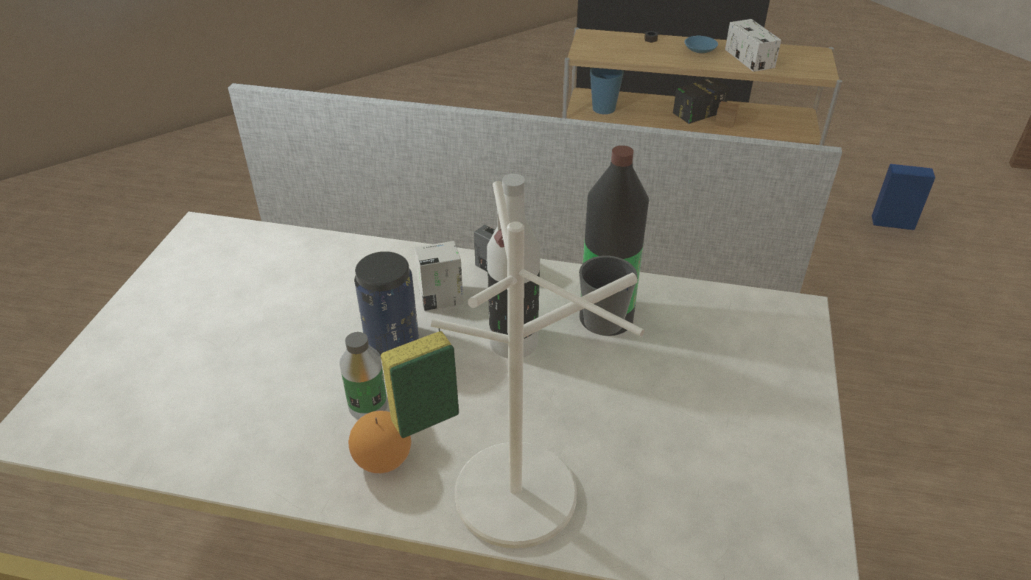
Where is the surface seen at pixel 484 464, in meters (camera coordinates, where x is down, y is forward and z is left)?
(0.232, 1.085, 0.042)

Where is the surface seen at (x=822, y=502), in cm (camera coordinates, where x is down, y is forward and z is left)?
(27.5, 105.7, -39.7)

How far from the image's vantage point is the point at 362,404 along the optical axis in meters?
1.138

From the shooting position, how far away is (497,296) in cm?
118.0

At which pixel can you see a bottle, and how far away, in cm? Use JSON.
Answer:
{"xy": [362, 376], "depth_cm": 110.2}

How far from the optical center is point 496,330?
1227 millimetres

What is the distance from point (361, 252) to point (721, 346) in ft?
2.101

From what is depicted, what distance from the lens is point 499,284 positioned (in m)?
0.780

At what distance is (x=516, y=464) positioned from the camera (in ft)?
3.306

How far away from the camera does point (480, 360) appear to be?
1250 mm

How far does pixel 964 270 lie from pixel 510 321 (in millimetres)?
2495

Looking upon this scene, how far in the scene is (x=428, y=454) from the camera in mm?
1115

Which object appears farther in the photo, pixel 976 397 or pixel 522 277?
pixel 976 397

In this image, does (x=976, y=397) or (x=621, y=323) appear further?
(x=976, y=397)

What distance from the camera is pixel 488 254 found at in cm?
114.9

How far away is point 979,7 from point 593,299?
421.3 centimetres

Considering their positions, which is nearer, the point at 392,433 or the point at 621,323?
the point at 621,323

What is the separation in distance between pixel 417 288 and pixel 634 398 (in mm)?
420

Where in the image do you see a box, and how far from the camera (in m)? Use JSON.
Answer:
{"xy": [439, 275], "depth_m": 1.293}
